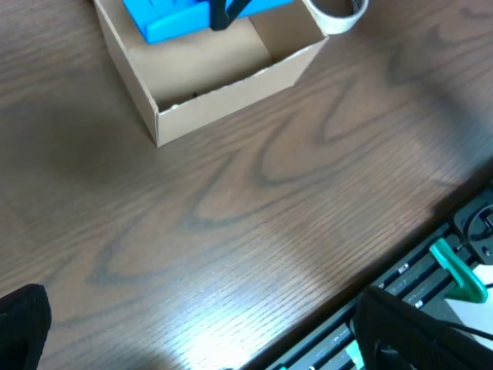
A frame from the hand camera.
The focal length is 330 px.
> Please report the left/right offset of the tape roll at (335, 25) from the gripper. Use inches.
Around 6.8in right.
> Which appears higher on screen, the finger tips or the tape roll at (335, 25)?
In the frame, the tape roll at (335, 25) appears higher than the finger tips.
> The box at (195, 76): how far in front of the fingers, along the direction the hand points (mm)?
358mm from the fingertips.
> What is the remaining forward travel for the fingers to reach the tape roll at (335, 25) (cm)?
That'd be 40.7cm.
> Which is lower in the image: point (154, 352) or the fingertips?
Point (154, 352) is lower in the image.
